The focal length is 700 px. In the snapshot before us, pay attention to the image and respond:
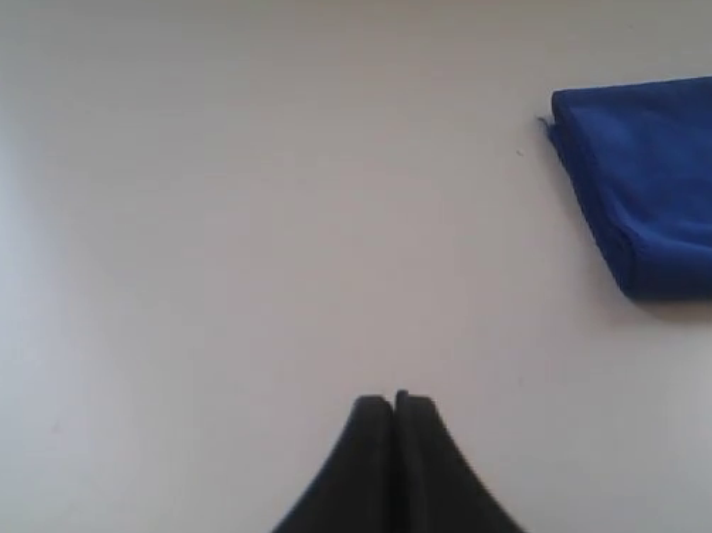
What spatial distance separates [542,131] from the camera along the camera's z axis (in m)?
0.403

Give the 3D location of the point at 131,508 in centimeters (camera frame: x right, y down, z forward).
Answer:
(-7.4, 8.0, 23.6)

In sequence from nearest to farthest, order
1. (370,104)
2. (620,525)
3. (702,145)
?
1. (620,525)
2. (702,145)
3. (370,104)

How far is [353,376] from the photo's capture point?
0.274m

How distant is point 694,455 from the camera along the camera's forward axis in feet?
0.801

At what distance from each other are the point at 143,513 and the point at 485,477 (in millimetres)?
114

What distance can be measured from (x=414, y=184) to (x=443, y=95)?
0.099 m

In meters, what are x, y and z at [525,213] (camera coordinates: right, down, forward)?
(0.085, -0.027, 0.347)

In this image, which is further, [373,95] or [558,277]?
[373,95]

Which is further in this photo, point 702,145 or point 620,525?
point 702,145

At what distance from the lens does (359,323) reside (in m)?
0.295

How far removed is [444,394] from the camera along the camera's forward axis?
26.6 cm

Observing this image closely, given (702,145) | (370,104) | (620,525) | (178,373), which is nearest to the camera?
(620,525)

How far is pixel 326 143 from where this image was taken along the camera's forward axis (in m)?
0.401

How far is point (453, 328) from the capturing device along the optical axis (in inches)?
11.47

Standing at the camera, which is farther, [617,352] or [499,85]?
[499,85]

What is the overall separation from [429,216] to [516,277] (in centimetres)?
5.9

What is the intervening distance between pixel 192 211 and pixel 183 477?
152mm

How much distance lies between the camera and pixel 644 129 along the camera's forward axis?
352 millimetres

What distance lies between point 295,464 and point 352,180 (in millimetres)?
171

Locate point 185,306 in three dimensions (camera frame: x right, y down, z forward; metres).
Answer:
(-0.074, 0.017, 0.306)

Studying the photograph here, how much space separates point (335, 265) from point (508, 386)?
0.325ft

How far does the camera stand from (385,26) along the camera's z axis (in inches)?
20.51
